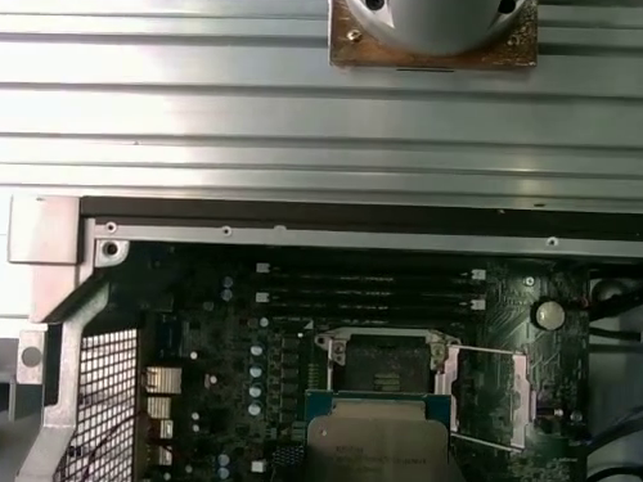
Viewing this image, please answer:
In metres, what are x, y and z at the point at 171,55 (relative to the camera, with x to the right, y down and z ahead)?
(-0.117, -0.144, 0.411)

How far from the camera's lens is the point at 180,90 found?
407 mm

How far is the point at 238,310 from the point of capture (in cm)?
36.3

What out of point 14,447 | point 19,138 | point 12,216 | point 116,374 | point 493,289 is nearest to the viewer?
point 12,216

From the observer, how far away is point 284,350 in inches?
14.00

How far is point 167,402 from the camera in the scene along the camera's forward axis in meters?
0.334

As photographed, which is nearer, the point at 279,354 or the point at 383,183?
the point at 279,354

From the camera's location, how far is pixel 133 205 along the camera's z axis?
0.221 metres

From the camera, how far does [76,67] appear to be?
1.360ft

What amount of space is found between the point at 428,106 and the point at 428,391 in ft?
0.702

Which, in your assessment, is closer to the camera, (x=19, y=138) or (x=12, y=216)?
(x=12, y=216)

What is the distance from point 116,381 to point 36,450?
0.075 meters

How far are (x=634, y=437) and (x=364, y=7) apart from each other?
14.49 inches

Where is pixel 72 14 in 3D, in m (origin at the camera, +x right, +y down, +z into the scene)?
(-0.197, -0.179, 0.420)

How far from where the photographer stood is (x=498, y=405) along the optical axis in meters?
0.347

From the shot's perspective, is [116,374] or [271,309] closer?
[116,374]

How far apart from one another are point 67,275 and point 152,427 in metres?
0.163

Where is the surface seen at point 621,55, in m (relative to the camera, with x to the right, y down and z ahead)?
(0.234, -0.144, 0.390)

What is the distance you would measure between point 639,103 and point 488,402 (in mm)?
258

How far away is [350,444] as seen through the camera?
5.90 inches

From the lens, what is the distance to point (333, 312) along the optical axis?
35.9cm

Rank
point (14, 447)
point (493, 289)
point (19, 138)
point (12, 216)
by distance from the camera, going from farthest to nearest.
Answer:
point (19, 138)
point (14, 447)
point (493, 289)
point (12, 216)
